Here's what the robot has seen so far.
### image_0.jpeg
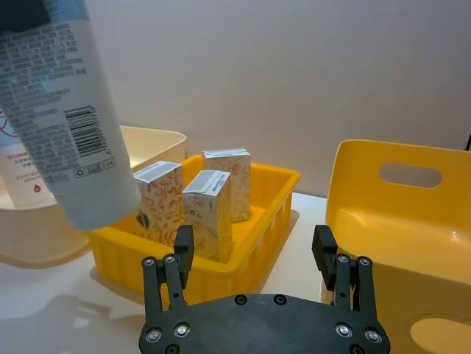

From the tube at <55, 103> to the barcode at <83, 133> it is 1.9 cm.
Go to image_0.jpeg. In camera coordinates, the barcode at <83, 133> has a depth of 15.8 cm.
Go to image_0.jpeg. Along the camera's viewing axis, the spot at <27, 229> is 30.1 cm out.
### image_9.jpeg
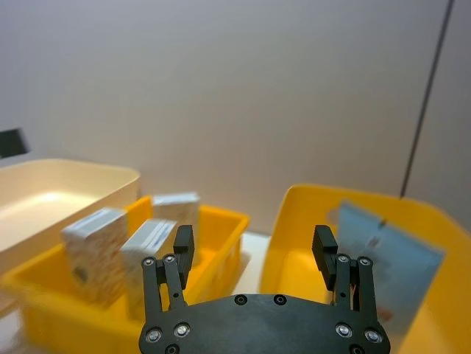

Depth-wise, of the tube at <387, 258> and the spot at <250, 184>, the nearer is the tube at <387, 258>.
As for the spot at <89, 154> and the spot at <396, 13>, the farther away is the spot at <89, 154>.
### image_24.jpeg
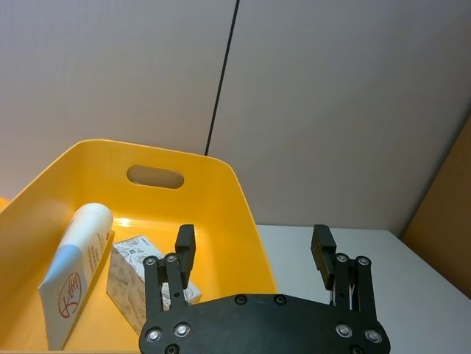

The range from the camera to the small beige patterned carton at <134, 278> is 26.3 cm.
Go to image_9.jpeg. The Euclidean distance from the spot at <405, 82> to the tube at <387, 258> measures 31.7 cm.
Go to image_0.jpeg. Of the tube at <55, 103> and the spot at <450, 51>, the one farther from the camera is the spot at <450, 51>.
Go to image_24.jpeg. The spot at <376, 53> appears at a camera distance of 42.0 cm.
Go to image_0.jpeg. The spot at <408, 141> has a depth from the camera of 42.9 cm.
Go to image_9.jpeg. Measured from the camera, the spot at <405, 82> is 39.7 cm away.
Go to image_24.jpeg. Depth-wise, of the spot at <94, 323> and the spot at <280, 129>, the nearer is the spot at <94, 323>.
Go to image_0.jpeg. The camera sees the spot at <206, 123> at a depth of 55.3 cm.
